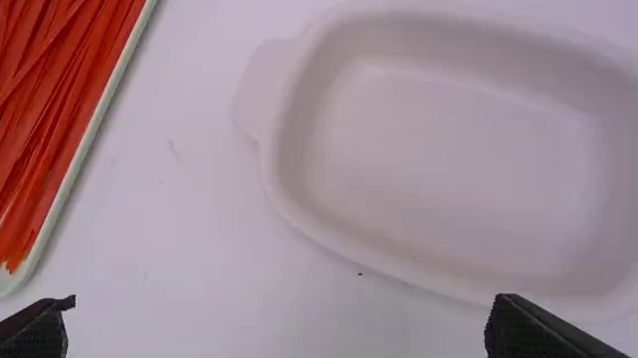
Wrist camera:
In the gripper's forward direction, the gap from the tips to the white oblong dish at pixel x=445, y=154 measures 0.162 m.
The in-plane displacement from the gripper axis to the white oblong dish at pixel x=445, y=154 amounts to 0.096 m to the right and 0.037 m down.
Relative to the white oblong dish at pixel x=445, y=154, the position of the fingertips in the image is lower.
